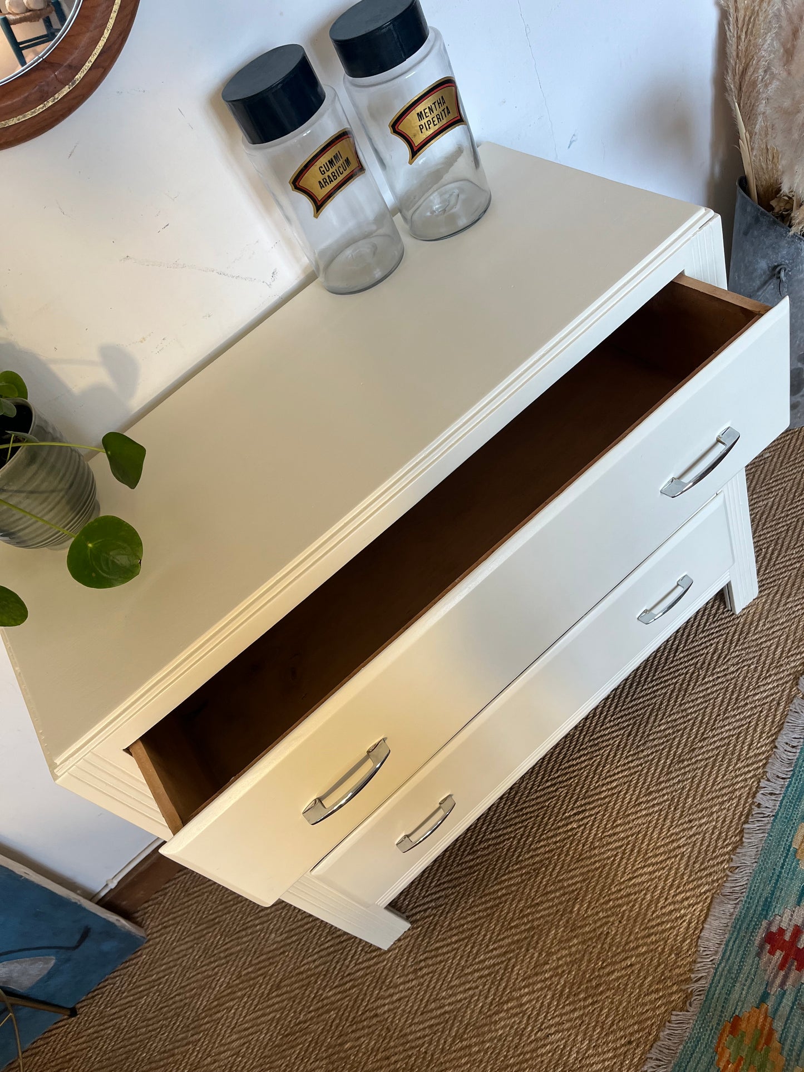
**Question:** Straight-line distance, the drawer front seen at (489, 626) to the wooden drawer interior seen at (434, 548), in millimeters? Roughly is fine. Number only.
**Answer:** 183

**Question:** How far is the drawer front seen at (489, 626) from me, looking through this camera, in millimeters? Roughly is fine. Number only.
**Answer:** 875

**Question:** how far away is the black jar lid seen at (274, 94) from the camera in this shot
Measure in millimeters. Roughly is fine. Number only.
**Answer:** 881

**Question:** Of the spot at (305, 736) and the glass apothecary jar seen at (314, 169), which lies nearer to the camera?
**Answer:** spot at (305, 736)

